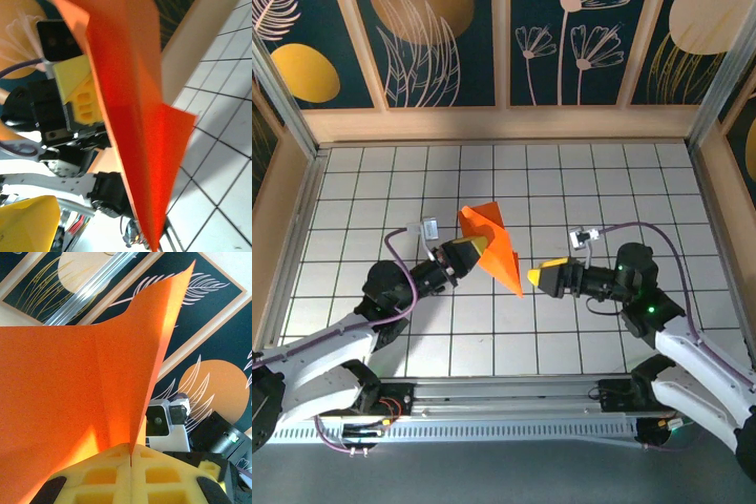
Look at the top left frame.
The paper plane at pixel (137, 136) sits 12.2 centimeters from the camera.
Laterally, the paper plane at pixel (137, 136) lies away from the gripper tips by 1.3 centimeters to the left.
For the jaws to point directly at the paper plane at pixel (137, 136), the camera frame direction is up.
